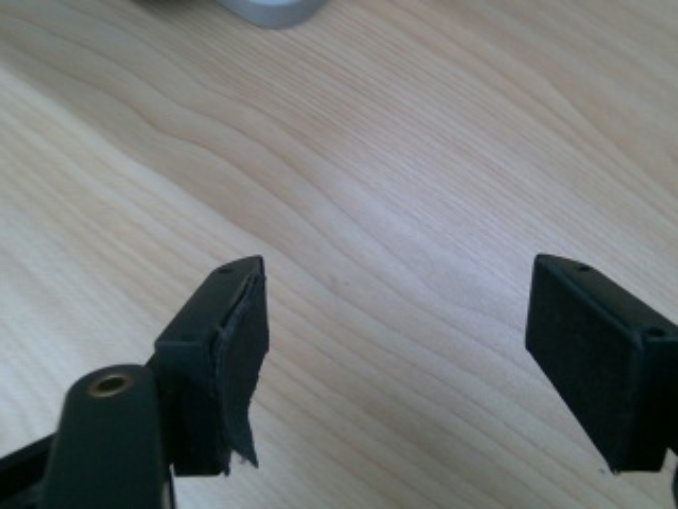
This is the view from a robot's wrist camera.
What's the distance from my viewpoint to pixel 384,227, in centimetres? Approximately 17.5 centimetres.
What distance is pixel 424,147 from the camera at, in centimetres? About 18.8 centimetres.
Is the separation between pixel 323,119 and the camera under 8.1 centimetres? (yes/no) no
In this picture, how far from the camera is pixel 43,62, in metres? It's 0.199 metres away.
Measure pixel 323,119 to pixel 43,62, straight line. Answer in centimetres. I get 12.1 centimetres.
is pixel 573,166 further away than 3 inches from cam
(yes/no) yes
